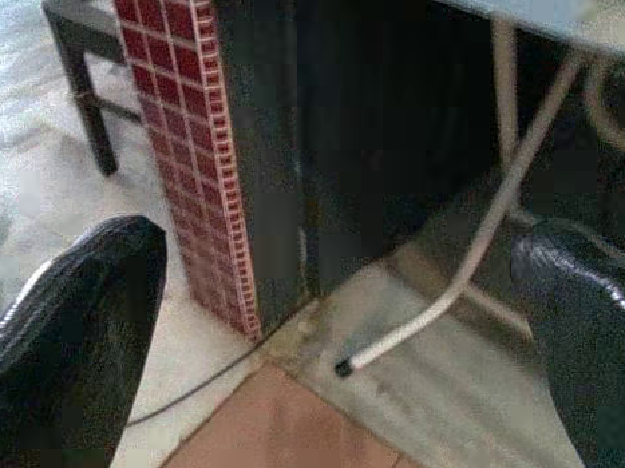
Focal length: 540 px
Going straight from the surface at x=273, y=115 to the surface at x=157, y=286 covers 0.568 m.
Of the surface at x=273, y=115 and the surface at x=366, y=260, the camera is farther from the surface at x=366, y=260.
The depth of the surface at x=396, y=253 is 1.061 m.
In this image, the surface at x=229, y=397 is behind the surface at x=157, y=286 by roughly 0.759 m.
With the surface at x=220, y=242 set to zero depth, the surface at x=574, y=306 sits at -0.681 m.
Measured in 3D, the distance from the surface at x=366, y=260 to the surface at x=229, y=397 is 0.333 m.
